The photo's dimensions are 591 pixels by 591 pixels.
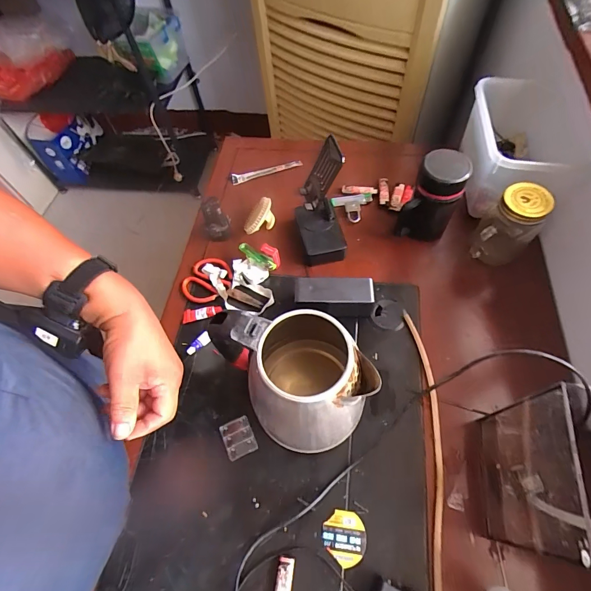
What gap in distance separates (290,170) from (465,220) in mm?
380

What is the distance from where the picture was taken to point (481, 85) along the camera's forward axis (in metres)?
0.627

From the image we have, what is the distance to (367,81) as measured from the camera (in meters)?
0.946

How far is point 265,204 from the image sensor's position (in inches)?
26.06

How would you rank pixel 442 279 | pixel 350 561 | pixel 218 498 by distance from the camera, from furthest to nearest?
pixel 442 279
pixel 218 498
pixel 350 561

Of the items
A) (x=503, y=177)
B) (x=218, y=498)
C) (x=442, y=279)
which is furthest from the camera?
(x=442, y=279)

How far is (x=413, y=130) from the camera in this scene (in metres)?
1.043

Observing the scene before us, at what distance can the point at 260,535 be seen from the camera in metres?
0.451

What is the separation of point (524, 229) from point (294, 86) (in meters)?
0.926

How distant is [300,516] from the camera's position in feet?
1.504

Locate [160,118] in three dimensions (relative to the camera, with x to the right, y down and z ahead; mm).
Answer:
(-684, -897, 1755)

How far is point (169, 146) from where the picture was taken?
162.0 centimetres

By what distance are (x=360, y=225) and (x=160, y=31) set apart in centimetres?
124.7

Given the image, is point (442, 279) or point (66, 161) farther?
point (66, 161)

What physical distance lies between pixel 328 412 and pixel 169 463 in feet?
0.943

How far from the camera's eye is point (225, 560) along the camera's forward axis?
44.1 cm

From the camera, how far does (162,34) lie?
4.330ft

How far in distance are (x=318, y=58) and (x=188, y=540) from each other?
114.9 centimetres

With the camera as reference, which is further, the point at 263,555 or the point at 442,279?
the point at 442,279

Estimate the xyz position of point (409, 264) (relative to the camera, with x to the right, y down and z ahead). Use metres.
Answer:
(0.215, -0.059, 0.657)

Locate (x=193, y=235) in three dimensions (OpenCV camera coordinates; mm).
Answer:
(-196, -114, 665)

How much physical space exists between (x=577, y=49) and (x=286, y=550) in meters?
0.893

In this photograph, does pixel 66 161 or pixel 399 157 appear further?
pixel 66 161
